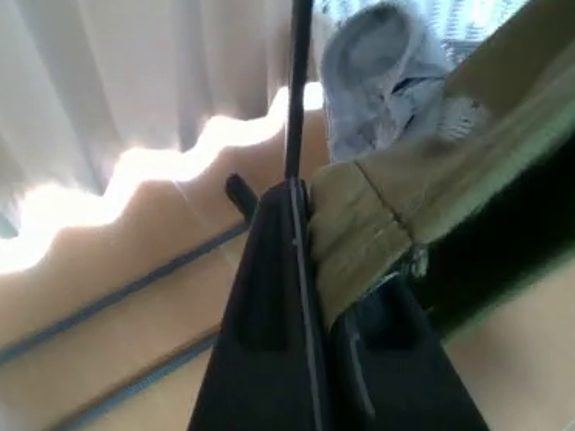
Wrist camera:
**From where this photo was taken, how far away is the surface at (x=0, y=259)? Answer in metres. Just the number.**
0.899

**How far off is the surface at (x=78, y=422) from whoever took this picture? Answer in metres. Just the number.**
0.755

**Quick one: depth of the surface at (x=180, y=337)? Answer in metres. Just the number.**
0.844

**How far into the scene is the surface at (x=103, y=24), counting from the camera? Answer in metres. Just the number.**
0.741

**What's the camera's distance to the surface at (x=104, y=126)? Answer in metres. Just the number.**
0.876

